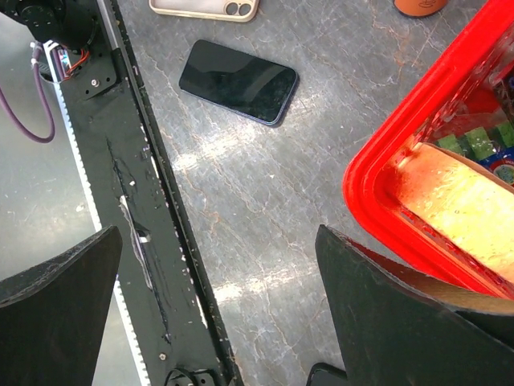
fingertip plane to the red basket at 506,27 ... 0.057 m.
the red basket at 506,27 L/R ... Right.
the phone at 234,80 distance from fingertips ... 0.320 m.
